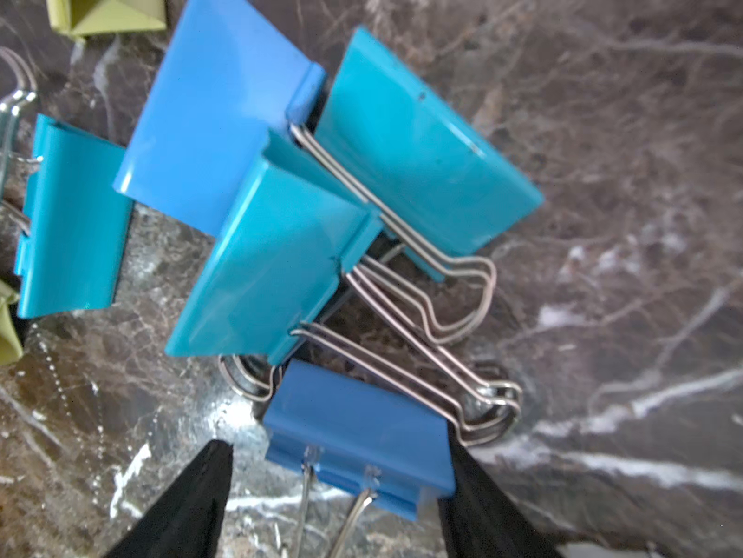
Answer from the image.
- If the hand sits mid-frame, which side of it, left or right, has less room to spare because of the blue clip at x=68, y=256?
= left
- Suppose a half-photo thumbnail must include the blue clip. Which half, left or right, should it show?
= left
